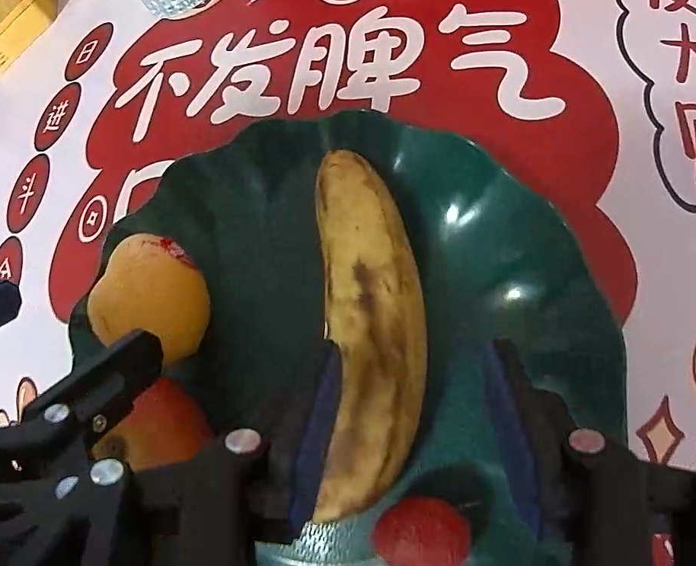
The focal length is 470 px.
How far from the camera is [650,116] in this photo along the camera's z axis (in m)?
0.174

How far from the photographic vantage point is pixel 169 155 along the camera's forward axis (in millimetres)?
249

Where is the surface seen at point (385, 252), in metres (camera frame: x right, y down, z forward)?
(0.013, -0.010, 0.156)

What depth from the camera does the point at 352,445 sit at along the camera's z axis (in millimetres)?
140

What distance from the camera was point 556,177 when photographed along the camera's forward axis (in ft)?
0.597

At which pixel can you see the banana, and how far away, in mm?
[369, 302], 149 mm

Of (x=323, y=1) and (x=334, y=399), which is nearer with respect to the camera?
(x=334, y=399)

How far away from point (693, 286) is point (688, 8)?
173 millimetres

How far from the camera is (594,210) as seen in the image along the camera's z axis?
17.3 centimetres

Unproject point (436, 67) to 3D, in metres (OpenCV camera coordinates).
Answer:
(0.043, -0.109, 0.214)

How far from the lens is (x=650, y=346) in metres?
0.153

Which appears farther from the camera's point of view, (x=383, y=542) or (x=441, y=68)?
(x=441, y=68)

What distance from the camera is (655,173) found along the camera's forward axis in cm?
16.8

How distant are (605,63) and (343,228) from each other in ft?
0.522

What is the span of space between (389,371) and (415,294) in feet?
0.096

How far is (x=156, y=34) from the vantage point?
293 millimetres

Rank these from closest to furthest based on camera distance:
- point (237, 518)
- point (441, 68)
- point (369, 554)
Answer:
point (237, 518), point (369, 554), point (441, 68)

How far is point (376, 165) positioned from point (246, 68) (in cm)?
12.9
